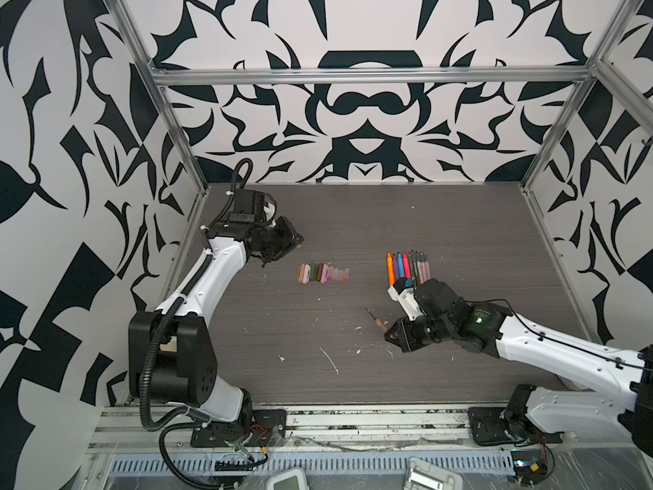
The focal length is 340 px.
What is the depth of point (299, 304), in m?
0.95
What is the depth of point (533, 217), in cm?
118.2
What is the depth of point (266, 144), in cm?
113.8
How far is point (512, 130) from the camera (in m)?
1.12
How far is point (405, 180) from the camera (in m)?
1.28
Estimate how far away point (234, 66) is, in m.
0.94
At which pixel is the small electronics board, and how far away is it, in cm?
(530, 467), 71.0 cm
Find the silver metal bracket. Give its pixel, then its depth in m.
(424, 479), 0.678 m
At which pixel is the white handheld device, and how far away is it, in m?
(292, 483), 0.653 m
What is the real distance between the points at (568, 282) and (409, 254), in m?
0.49
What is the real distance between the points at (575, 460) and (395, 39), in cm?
104.2
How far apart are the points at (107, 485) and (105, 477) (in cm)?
1.5
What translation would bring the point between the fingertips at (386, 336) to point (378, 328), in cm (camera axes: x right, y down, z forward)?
-1.7, -1.6, 1.1
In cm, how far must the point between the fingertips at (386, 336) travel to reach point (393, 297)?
10.4
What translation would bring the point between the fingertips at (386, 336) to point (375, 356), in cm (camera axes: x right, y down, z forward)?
-1.8, 7.6, 7.6
